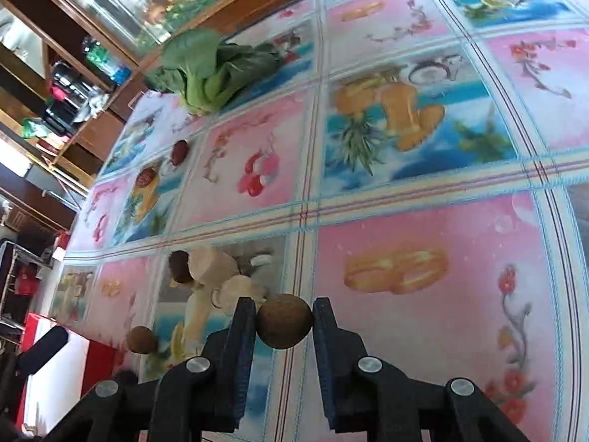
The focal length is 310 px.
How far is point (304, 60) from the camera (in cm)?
29.3
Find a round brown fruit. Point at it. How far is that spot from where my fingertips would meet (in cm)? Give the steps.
Where the fingertips would meet: at (286, 311), depth: about 12.9 cm
Round brown fruit: at (285, 327), depth: about 10.9 cm
Forward = object depth - fingertip depth = 10.9 - 12.9 = -2.0 cm
Right of the fingertips: about 0.0 cm
Down from the fingertips: about 0.1 cm
Straight-line distance = sqrt(forward^2 + right^2 + down^2) = sqrt((-2.0)^2 + 0.0^2 + 0.1^2) = 2.0 cm
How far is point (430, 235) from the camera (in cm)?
14.3
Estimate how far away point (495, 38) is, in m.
0.170
